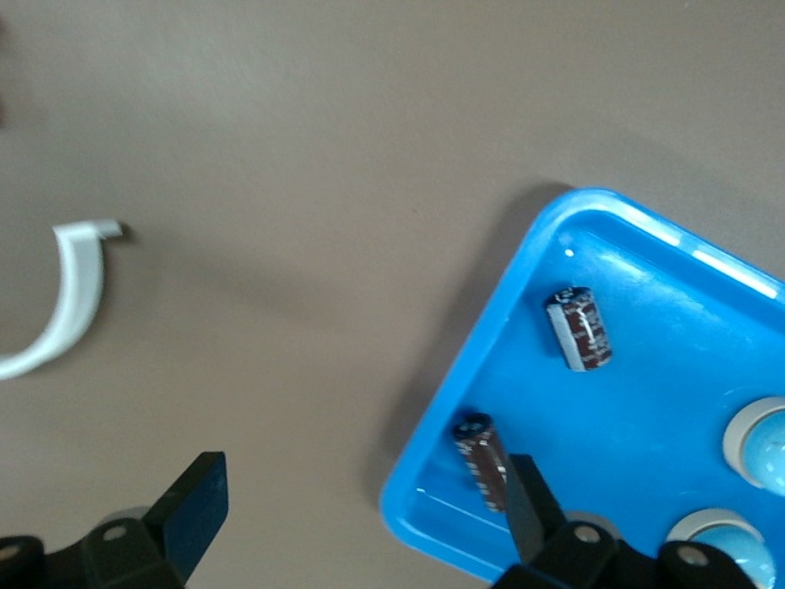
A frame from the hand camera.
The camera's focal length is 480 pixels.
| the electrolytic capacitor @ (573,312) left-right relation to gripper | Right |
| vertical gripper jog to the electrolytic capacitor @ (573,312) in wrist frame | Up: 4.4 centimeters |
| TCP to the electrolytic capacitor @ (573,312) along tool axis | 12.2 centimeters |
